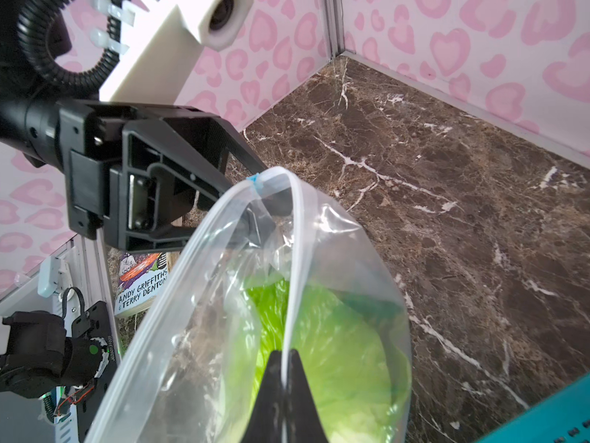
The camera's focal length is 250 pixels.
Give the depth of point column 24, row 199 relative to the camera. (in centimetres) 47.5 cm from the camera.
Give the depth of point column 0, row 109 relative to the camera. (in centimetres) 13.7 cm from the camera.
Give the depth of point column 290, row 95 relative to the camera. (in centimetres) 59.6 cm from the camera.
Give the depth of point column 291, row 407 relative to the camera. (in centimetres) 6.6 cm from the camera.
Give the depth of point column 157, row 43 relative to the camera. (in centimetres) 12.4 cm from the camera.
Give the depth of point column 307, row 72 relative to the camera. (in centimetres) 67.0 cm from the camera.
